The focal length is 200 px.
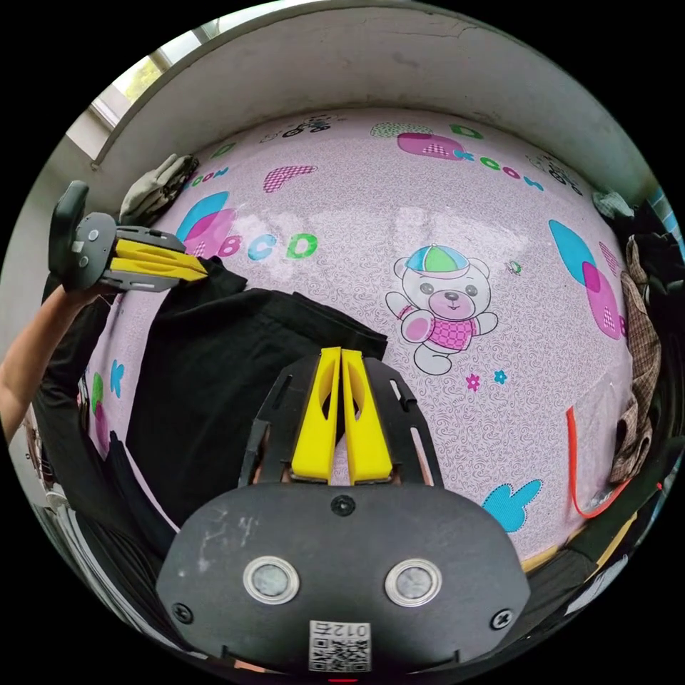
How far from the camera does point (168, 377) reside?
8.83 inches

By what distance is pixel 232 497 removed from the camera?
42 millimetres

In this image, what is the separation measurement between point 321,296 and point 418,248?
136 millimetres

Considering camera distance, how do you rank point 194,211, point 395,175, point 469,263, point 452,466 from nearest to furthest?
point 452,466, point 469,263, point 395,175, point 194,211

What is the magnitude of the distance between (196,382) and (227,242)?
233 mm

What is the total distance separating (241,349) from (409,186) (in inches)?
13.43

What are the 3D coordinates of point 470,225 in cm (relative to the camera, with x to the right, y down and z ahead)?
(17.8, -17.2, 21.8)

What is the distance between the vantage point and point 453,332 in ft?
0.65

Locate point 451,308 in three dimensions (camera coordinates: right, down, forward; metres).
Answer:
(0.120, -0.044, 0.203)

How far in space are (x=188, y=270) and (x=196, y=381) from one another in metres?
0.16

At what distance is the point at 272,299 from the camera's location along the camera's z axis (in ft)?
0.71

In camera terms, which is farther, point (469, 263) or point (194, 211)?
point (194, 211)

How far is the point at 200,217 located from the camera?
0.32 metres

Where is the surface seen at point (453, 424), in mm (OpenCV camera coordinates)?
(113, 80, 181)

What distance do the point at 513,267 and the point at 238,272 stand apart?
0.39m

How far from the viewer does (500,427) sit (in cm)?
16.9

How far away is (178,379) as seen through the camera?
0.22 m

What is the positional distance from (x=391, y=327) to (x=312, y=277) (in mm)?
115

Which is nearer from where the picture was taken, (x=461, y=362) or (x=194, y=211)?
(x=461, y=362)

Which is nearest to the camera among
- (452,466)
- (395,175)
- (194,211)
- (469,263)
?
(452,466)

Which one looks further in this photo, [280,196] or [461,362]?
[280,196]

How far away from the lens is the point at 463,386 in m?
0.19

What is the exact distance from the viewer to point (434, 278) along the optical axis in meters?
0.21
